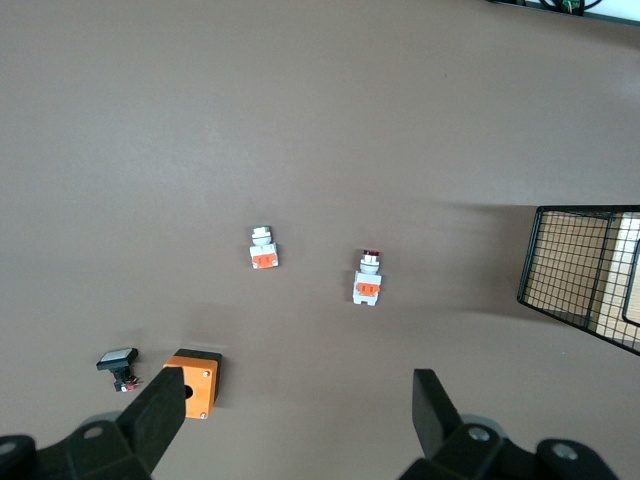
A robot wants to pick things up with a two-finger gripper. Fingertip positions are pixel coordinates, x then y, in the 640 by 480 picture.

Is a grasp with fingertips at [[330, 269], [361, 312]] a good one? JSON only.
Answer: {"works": false, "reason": "slips"}

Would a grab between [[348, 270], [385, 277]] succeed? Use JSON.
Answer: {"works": true}

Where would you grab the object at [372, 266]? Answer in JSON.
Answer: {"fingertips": [[347, 275], [384, 280]]}

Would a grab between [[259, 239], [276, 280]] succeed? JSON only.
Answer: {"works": false, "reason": "finger_hits_object"}

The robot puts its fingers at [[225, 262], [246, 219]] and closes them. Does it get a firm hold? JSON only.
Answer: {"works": false, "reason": "misses"}

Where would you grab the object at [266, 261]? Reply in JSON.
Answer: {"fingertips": [[245, 251], [281, 243]]}

